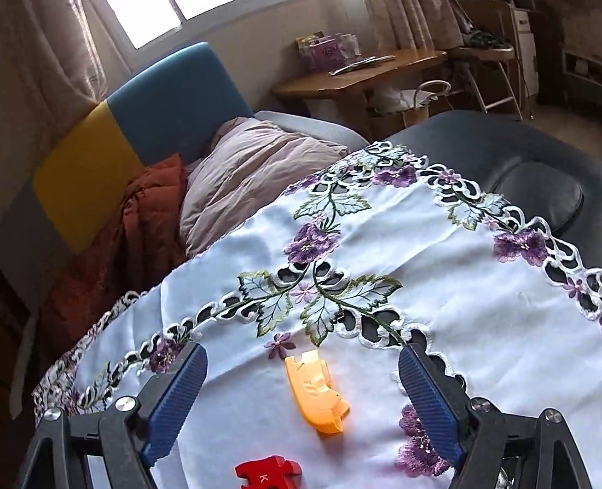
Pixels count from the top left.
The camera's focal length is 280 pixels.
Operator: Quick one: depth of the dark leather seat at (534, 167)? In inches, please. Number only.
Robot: 10.9
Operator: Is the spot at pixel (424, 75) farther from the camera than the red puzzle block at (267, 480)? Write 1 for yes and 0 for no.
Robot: 1
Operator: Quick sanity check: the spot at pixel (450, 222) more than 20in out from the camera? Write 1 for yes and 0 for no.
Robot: 0
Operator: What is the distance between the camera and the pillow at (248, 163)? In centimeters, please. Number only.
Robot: 52.5
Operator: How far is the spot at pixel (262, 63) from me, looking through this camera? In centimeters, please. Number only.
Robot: 103.4
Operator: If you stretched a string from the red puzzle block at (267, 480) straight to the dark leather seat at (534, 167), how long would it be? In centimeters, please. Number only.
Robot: 45.7
